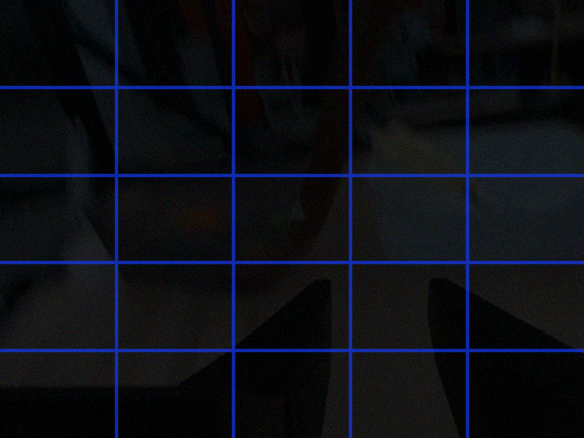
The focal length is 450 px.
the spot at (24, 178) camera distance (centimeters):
73.0
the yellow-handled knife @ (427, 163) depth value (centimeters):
43.2
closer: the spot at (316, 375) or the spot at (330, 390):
spot at (316, 375)
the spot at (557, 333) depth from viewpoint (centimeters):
30.2
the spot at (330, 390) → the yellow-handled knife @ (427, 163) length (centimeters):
24.4
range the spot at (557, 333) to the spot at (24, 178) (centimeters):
75.4
